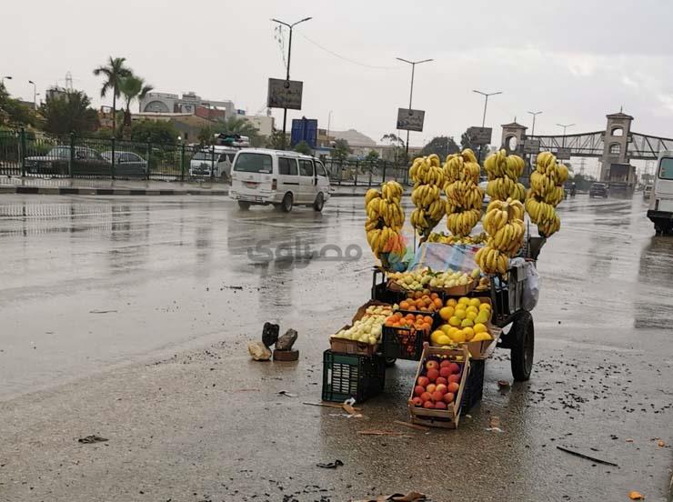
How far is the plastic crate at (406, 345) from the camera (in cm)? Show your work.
Endpoints: (381, 340), (427, 340)
True span ~ 35.6 cm
Span in the image = 427 - 381 = 46 px
Focal length ~ 740 px
Depth = focal length * true span / span in the image = 740 * 35.6 / 46 = 572.7 cm
